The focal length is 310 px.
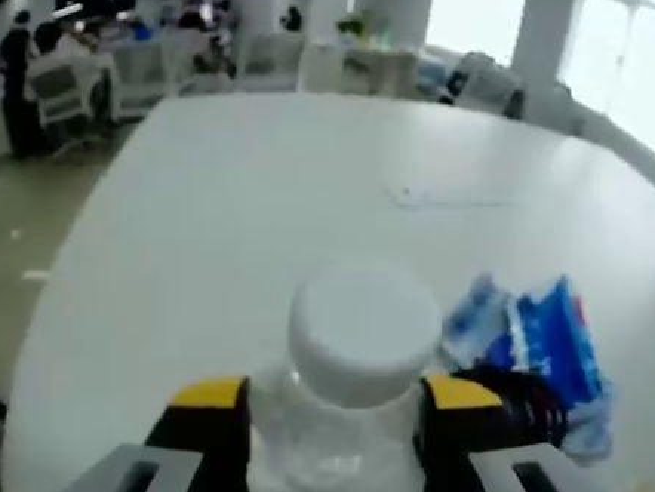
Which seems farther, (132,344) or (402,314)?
(132,344)

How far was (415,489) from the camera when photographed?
16.1 centimetres

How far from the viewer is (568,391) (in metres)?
0.177

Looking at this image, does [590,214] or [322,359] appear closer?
[322,359]

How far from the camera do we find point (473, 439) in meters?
0.060

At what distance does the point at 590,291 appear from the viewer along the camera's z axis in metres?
0.329

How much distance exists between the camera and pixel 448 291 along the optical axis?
0.310m

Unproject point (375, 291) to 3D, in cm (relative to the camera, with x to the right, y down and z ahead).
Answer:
(1.1, 1.0, 7.0)

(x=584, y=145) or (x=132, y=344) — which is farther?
(x=584, y=145)

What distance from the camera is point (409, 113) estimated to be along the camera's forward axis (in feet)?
2.689

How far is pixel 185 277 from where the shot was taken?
0.287 metres

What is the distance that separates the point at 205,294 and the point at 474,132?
81.8 cm

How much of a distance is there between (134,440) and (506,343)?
0.316m

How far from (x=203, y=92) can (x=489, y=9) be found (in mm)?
3244

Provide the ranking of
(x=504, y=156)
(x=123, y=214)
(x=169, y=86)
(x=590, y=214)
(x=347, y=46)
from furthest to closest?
1. (x=347, y=46)
2. (x=169, y=86)
3. (x=504, y=156)
4. (x=590, y=214)
5. (x=123, y=214)

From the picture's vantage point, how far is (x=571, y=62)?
175.9cm

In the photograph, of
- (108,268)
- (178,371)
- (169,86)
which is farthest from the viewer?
(169,86)

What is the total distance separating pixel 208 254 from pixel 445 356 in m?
0.252

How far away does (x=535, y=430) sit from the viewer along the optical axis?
166mm

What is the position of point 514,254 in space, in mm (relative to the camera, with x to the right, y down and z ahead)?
(252, 11, 372)

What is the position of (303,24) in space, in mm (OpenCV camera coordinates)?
(-455, -4055, 4730)

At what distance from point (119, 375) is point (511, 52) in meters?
3.623

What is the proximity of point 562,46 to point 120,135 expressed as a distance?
4.095 m
